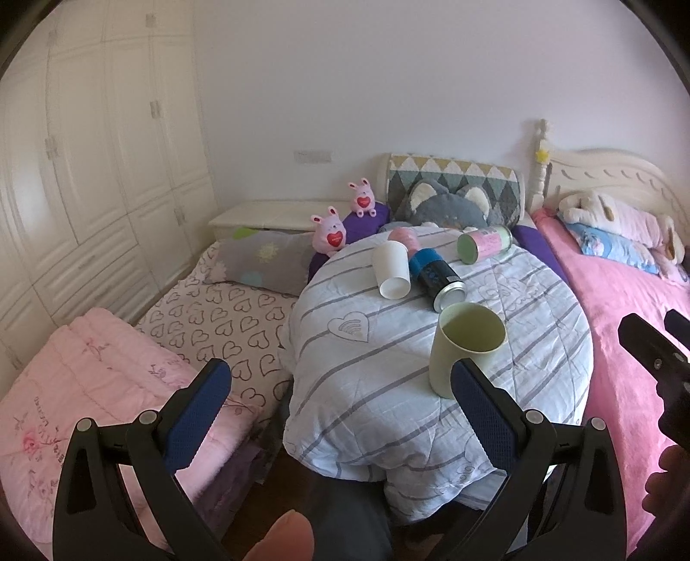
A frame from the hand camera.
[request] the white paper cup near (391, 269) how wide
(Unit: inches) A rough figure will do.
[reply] 2 in
